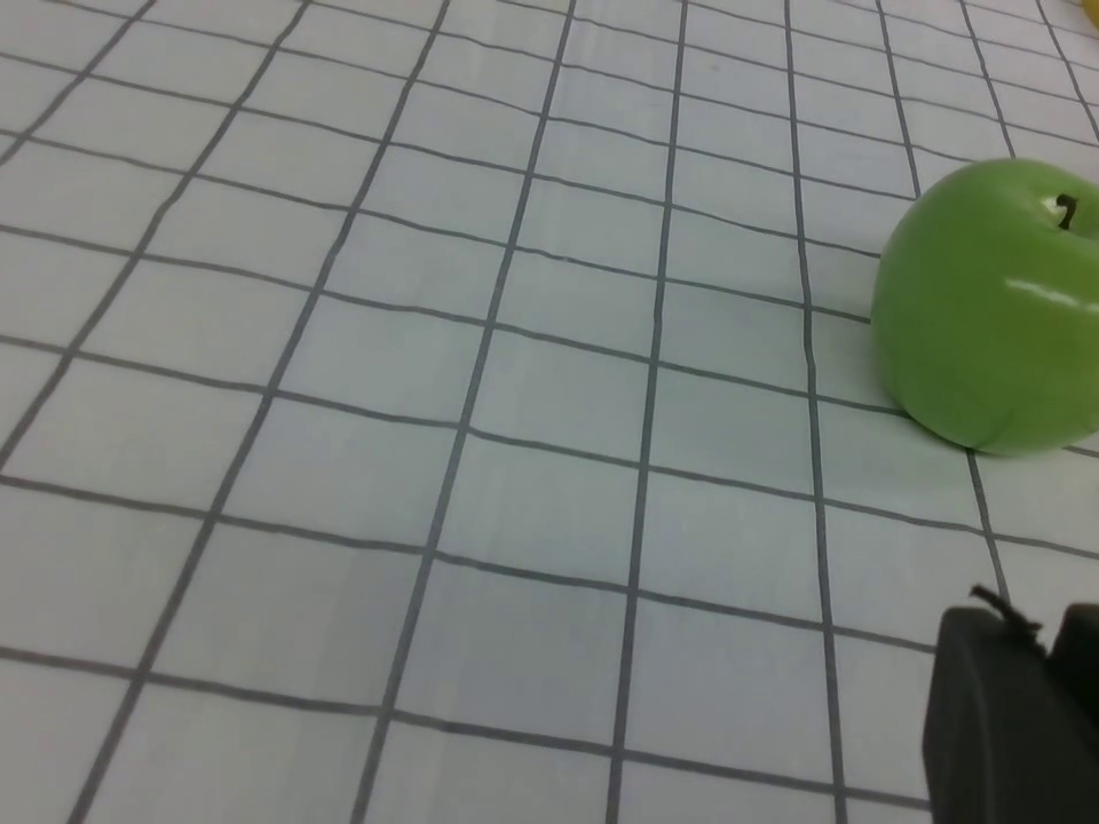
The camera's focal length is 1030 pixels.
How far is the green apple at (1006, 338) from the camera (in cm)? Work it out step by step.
True span: about 7.8 cm
Edges: (955, 442), (1085, 181)
Apparent span = sqrt((1085 - 955)^2 + (442 - 181)^2) = 292 px
Distance from the camera = focal length * true span / apparent span = 1030 * 7.8 / 292 = 27.5 cm
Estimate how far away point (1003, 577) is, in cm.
27.4
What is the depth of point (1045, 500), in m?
0.30
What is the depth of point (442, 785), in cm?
20.6
